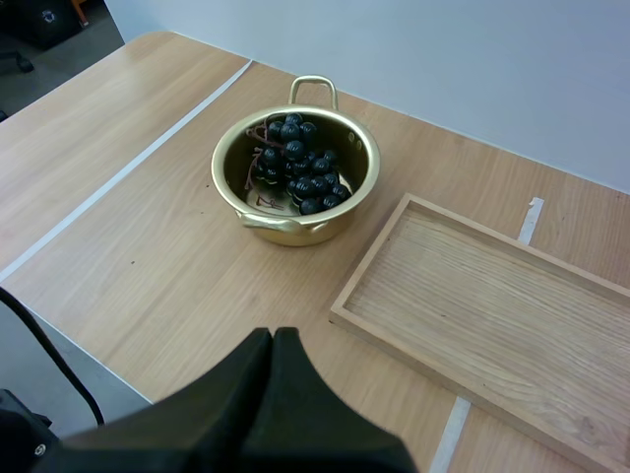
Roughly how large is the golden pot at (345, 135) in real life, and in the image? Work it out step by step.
Physical size ≈ 16.0 cm
Edges: (257, 112), (343, 228)
Apparent size = sqrt((343 - 257)^2 + (228 - 112)^2) = 144 px
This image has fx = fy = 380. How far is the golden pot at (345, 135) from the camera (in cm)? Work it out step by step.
Depth = focal length * physical size / apparent size = 380 * 16.0 / 144 = 42.2 cm
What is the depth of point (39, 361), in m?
1.068
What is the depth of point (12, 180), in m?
0.463
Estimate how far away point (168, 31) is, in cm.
64.9
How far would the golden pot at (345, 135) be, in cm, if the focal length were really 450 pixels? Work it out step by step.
Depth = focal length * physical size / apparent size = 450 * 16.0 / 144 = 50.0 cm
